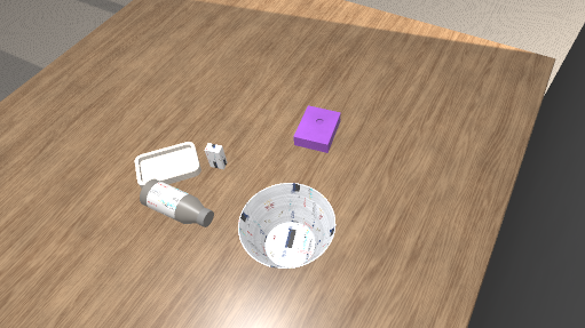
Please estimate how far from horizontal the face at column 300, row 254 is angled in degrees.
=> 1
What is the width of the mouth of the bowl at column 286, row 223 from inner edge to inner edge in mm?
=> 144
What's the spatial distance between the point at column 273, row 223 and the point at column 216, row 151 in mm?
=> 167
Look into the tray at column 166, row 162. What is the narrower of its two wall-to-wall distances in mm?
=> 61
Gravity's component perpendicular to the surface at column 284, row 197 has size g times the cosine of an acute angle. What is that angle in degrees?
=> 66
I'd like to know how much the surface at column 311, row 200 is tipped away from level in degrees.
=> 66
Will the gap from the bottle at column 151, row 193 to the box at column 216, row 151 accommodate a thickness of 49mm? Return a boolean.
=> True
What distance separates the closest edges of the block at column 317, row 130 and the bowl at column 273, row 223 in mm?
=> 139
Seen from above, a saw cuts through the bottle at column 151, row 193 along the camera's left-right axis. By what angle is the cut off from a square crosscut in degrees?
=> 57
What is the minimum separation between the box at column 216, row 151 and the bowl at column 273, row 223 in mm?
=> 132
